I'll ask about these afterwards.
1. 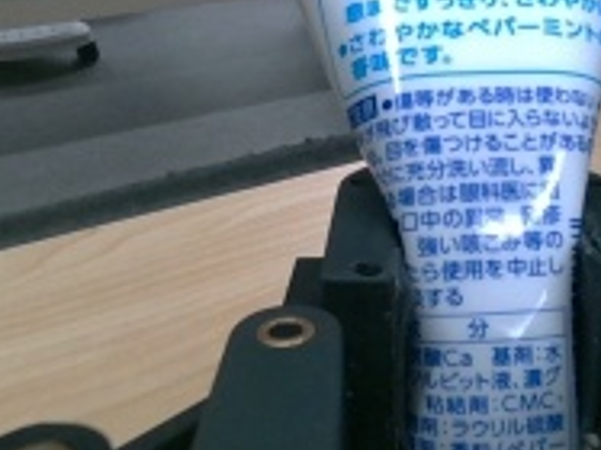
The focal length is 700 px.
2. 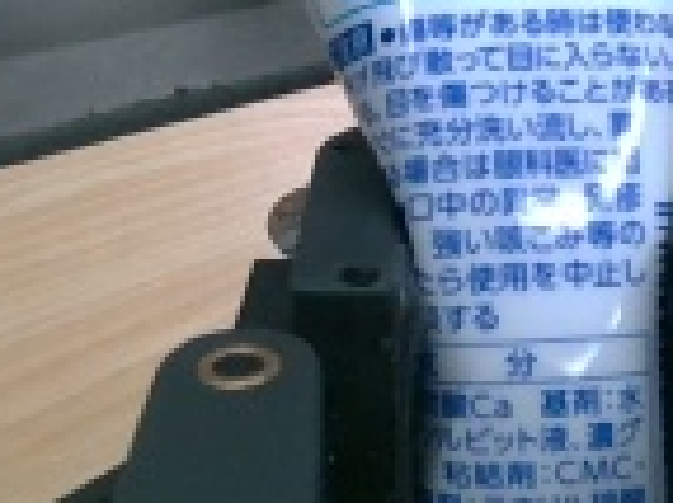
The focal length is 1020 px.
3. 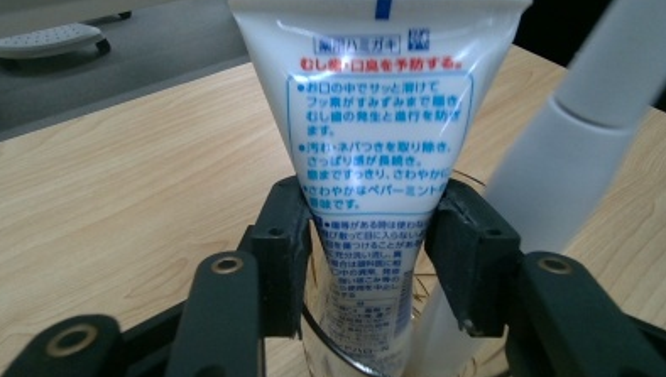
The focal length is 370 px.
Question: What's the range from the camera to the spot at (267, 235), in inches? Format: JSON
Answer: {"value_in": 2.9}

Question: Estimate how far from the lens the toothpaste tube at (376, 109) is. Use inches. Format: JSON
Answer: {"value_in": 3.0}

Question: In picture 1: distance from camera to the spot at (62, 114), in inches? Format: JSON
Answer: {"value_in": 59.6}

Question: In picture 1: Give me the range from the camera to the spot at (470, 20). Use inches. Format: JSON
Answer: {"value_in": 3.1}

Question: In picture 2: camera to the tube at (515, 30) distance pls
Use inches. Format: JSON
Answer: {"value_in": 3.1}

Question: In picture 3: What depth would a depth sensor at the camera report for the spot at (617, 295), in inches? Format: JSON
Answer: {"value_in": 8.2}

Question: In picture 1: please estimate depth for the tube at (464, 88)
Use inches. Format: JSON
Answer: {"value_in": 3.1}

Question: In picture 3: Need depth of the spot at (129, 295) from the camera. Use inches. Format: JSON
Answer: {"value_in": 7.9}

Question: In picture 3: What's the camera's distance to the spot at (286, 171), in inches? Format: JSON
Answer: {"value_in": 10.5}

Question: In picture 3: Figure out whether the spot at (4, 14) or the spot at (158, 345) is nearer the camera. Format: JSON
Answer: {"value": "spot at (158, 345)"}

